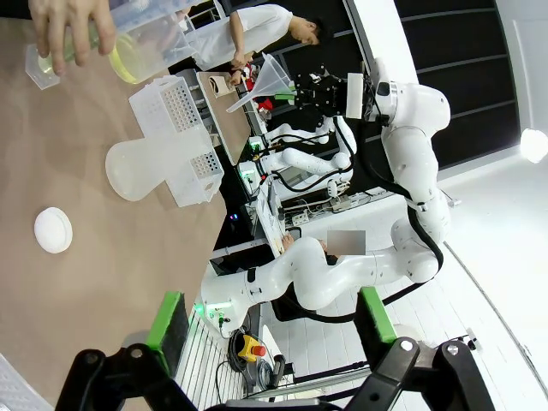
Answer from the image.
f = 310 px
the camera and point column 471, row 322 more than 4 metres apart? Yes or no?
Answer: no
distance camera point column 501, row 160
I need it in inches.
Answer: 168.9 inches
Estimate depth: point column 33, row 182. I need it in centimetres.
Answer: 28.9 centimetres
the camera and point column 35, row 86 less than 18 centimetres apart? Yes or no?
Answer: no
